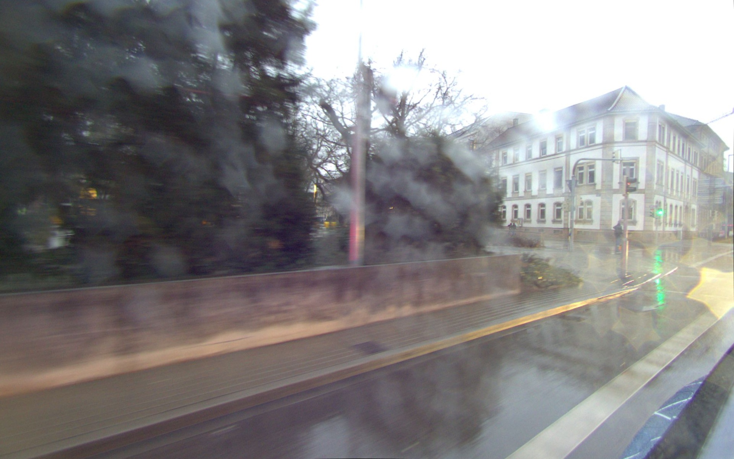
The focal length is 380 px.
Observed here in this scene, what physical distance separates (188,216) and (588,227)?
4251cm

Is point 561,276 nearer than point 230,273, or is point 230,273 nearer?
point 230,273

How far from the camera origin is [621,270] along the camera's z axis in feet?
43.4

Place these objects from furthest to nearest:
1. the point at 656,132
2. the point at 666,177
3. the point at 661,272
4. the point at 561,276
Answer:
the point at 666,177
the point at 656,132
the point at 661,272
the point at 561,276

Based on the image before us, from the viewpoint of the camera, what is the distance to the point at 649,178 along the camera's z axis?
3579 cm

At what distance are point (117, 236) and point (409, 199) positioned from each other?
17.4 ft

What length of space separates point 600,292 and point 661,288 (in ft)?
8.39

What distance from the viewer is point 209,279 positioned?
5664mm

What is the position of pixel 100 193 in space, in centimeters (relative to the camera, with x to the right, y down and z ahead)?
(-357, -42, 519)

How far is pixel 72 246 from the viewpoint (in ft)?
17.7

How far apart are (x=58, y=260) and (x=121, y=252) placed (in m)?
0.80

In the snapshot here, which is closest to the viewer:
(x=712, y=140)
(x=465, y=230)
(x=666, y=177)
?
(x=465, y=230)

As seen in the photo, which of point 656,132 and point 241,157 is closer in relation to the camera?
point 241,157

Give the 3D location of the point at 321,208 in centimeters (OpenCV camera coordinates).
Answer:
(-78, -31, 724)

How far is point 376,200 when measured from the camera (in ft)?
26.6

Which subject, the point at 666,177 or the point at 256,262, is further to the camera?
the point at 666,177

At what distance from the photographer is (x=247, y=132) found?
19.1ft

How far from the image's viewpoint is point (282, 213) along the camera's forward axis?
6.46 m

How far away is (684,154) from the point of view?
1692 inches

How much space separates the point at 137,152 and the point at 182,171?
0.60 meters

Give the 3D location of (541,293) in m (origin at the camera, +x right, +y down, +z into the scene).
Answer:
(3.96, 1.44, 8.35)

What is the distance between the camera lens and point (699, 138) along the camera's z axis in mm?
46600

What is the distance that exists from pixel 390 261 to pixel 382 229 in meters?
1.20
